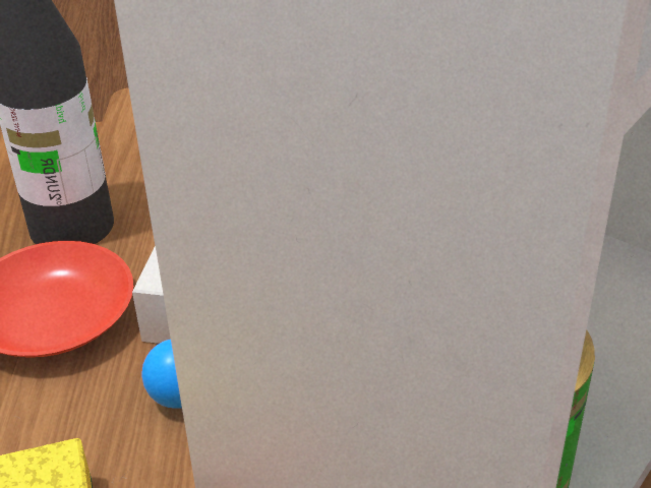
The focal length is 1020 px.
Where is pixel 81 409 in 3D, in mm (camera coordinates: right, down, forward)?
(-142, 96, 593)

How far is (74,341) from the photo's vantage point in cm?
63.0

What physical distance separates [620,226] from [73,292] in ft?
1.19

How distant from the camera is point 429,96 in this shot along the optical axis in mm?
286

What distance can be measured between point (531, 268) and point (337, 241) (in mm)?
74

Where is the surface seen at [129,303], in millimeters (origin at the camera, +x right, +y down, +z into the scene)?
(-127, 39, 663)

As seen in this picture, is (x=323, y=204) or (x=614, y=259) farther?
(x=614, y=259)

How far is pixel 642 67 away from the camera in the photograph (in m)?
0.27

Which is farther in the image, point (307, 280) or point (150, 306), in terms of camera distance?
point (150, 306)

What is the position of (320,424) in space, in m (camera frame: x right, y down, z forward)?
(-0.002, 0.073, 0.414)

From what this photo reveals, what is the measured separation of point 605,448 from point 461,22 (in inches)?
13.46

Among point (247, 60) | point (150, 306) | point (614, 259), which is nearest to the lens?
point (247, 60)

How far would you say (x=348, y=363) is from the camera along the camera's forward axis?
0.38 meters

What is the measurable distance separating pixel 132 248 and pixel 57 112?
115 millimetres

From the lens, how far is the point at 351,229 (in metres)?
0.34

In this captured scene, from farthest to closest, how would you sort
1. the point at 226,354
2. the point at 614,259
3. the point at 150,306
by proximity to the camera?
the point at 614,259
the point at 150,306
the point at 226,354

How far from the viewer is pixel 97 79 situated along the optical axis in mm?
2711

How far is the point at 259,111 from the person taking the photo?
0.33 metres

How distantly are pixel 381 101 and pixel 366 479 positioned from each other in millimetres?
180

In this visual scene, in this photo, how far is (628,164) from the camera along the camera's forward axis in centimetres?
64.2

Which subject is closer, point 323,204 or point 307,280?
point 323,204

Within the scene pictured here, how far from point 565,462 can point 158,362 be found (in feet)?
0.76

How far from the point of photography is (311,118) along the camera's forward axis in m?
0.32
